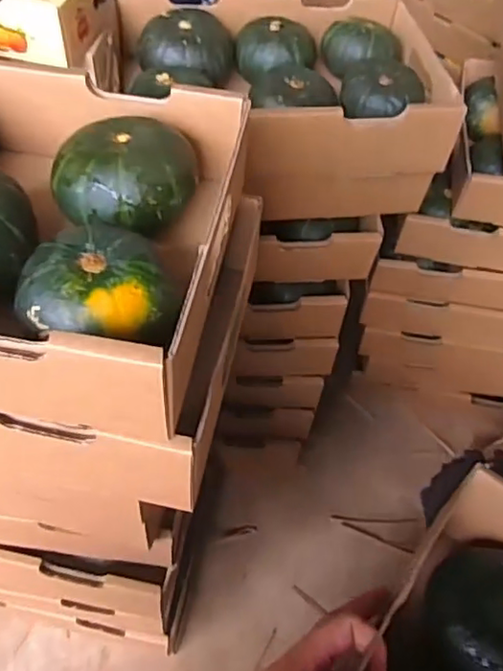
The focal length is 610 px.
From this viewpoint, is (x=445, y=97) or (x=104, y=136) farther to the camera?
(x=445, y=97)

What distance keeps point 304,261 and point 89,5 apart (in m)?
0.381

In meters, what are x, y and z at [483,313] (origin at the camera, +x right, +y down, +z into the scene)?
(0.303, -0.031, 0.804)

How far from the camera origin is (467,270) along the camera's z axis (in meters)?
0.760

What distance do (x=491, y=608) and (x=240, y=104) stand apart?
35.6 centimetres

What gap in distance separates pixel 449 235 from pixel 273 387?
0.279m

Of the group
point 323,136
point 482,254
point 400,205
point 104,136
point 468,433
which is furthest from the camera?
point 468,433

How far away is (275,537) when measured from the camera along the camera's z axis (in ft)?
2.893

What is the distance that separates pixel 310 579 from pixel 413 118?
0.630 meters

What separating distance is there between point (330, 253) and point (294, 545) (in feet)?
1.530

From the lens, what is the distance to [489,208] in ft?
2.276

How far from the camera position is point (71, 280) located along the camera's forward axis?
0.286m

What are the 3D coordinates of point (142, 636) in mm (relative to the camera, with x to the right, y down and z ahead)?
(-121, 327, 687)

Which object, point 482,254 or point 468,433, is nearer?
point 482,254

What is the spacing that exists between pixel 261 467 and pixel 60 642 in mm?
333

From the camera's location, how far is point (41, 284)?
11.30 inches

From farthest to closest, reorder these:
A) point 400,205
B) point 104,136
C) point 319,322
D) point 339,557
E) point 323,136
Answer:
1. point 339,557
2. point 319,322
3. point 400,205
4. point 323,136
5. point 104,136

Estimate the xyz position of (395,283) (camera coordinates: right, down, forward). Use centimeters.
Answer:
(18.1, -6.9, 77.2)

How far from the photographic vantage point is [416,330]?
2.747 ft

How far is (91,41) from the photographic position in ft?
2.184

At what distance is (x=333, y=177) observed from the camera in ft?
1.825

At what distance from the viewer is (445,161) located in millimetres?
542

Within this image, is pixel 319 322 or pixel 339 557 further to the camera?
pixel 339 557
